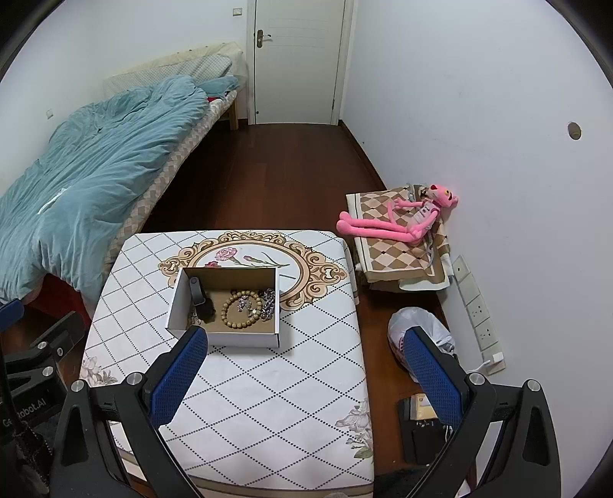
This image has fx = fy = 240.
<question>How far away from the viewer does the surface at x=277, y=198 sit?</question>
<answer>134.6 cm.</answer>
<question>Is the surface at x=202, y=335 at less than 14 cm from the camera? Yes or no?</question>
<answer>Yes.</answer>
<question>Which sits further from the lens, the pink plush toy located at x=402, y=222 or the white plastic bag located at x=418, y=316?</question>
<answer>The pink plush toy.</answer>
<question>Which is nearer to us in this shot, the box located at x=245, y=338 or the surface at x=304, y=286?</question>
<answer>The box located at x=245, y=338.</answer>
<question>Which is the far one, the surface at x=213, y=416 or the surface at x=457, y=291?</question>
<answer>The surface at x=457, y=291.</answer>
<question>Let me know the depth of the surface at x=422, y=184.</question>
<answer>96.5 cm.</answer>
